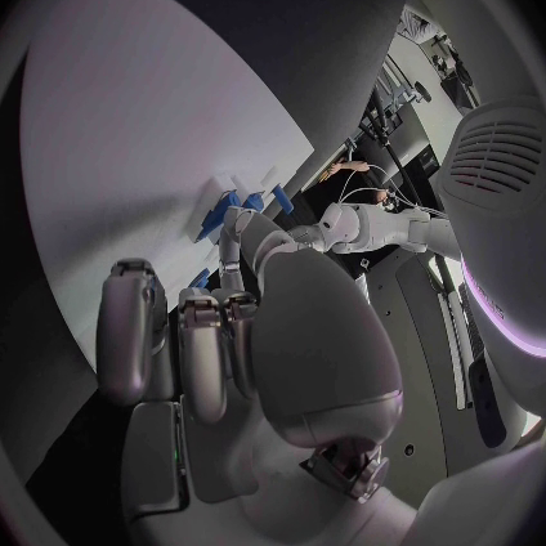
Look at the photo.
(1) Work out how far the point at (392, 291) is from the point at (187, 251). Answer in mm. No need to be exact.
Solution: Around 2722mm.
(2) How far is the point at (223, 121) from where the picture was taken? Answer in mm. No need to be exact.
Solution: Around 81mm.
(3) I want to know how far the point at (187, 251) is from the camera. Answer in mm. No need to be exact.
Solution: Around 188mm.
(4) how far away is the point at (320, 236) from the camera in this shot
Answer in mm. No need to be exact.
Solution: Around 437mm.
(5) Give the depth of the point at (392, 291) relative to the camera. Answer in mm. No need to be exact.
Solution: Around 2177mm.
